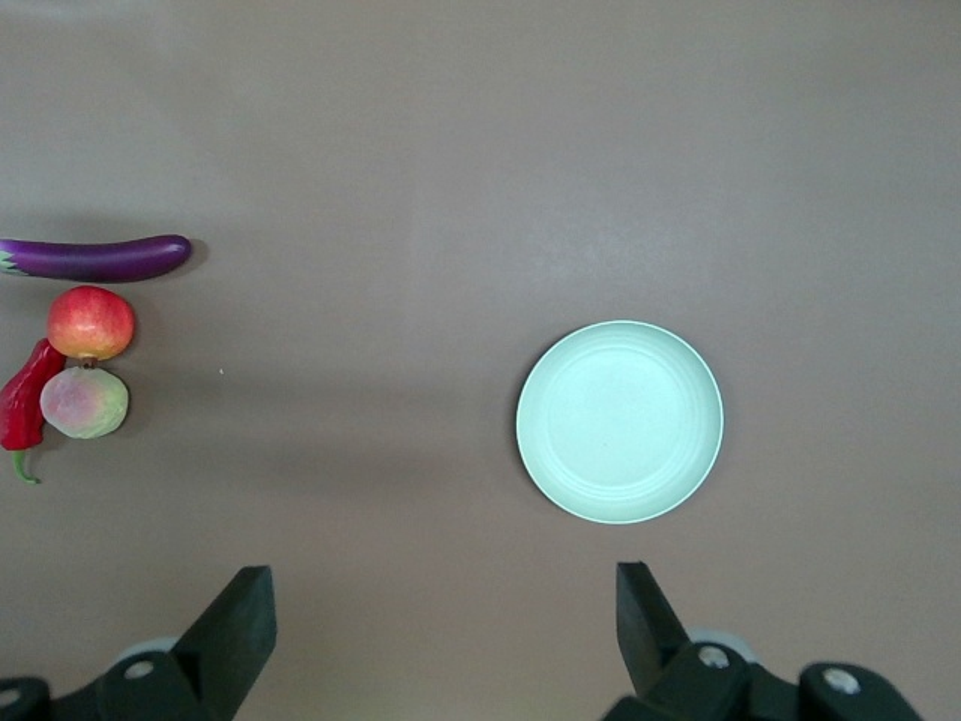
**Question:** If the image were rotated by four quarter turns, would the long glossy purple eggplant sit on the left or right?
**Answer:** left

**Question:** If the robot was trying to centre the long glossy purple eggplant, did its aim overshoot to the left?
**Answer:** no

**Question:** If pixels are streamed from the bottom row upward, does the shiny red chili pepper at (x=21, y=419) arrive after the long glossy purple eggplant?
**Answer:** no

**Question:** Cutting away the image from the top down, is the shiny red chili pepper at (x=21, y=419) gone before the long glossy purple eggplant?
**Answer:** no

